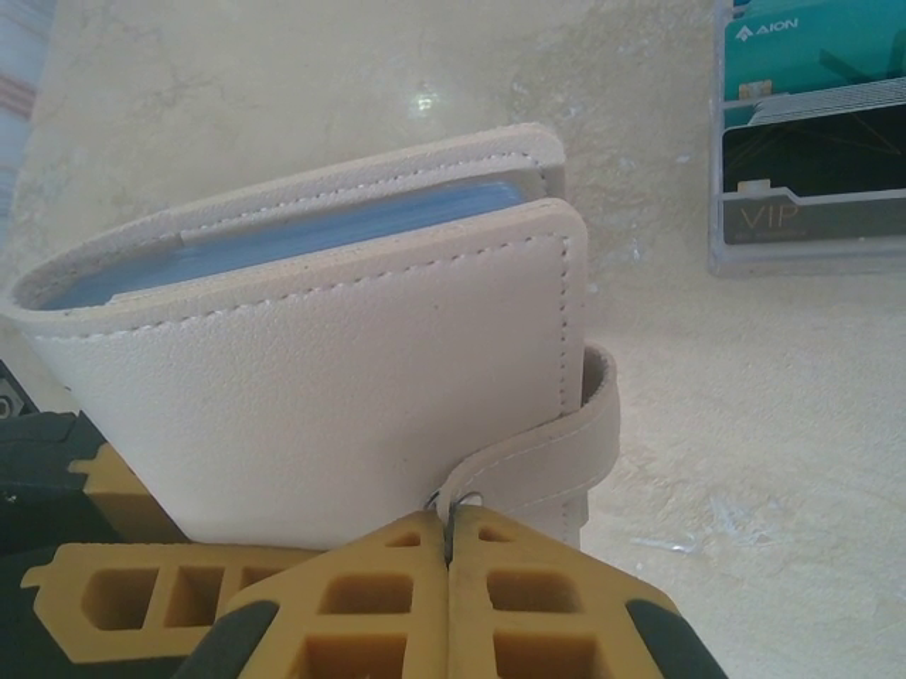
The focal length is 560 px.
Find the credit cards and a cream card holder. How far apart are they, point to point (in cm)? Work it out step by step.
Credit cards: pixel (271, 241), depth ≈ 8.1 cm
Cream card holder: pixel (341, 368), depth ≈ 7.7 cm
Offset across the image ≈ 2.1 cm
Depth offset = 8.1 − 7.7 = 0.4 cm
Straight-line distance = √(offset across the image² + depth offset²) = √(2.1² + 0.4²) = 2.1 cm
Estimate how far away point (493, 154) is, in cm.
8.0
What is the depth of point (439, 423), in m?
0.088
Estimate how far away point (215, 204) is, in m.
0.081
